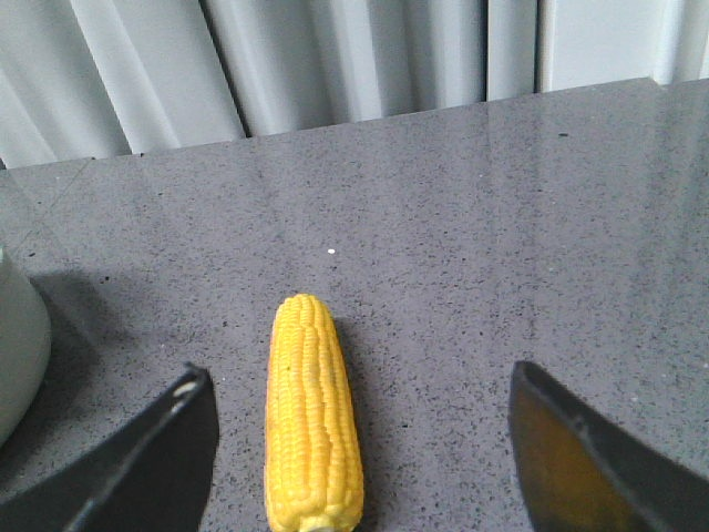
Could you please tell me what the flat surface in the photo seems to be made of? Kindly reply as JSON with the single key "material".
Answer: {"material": "speckled stone or a stone-like material"}
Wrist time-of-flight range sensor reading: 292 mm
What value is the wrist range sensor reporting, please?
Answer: It reads 292 mm.
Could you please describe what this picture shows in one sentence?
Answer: A yellow corn cob lies on a dark grey speckled surface between two blurry dark gripper fingers, with a pale ridged backdrop behind and part of a rounded greyish object at the left edge.
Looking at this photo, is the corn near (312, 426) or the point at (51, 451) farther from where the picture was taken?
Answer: The point at (51, 451)
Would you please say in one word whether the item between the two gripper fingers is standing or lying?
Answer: Lying
